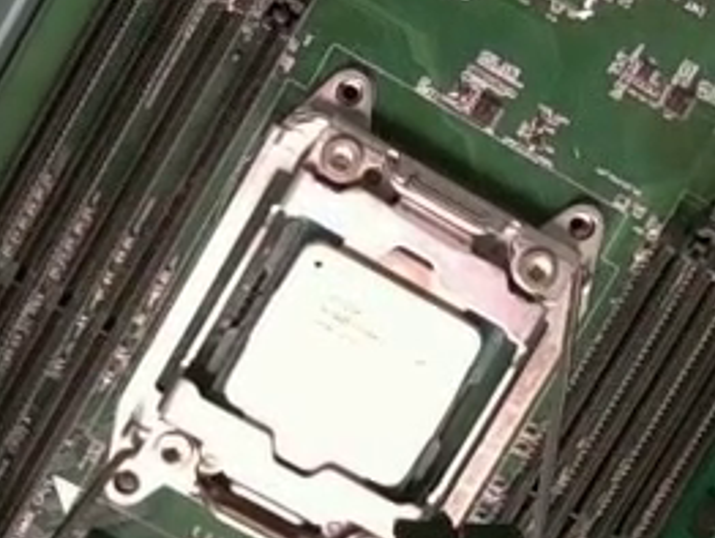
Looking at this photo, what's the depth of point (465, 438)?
The depth is 23.1 centimeters.
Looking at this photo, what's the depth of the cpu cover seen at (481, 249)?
The depth is 22.1 centimeters.
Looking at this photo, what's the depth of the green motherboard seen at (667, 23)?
The depth is 21.8 centimeters.
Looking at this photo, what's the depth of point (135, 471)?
The depth is 23.3 centimeters.
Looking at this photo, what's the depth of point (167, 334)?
The depth is 22.7 centimeters.
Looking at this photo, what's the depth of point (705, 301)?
The depth is 22.4 centimeters.
